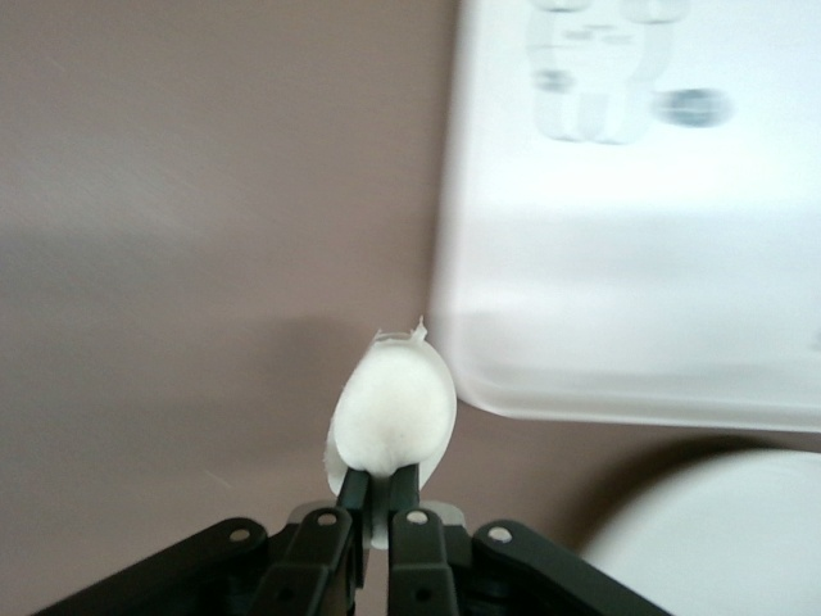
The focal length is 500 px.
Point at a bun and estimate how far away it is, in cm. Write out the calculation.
Position in the image: (391, 417)
Edges: (335, 409), (455, 400)
Size in pixels = sqrt((455 - 335)^2 + (409 - 400)^2) = 120 px
Actual size ≈ 3.6 cm
Depth = focal length * actual size / size in pixels = 500 * 3.6 / 120 = 15.0 cm
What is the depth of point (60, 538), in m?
0.229
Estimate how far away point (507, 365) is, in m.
0.223
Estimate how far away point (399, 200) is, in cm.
21.2
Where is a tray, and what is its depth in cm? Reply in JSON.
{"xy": [642, 295], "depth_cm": 22.1}
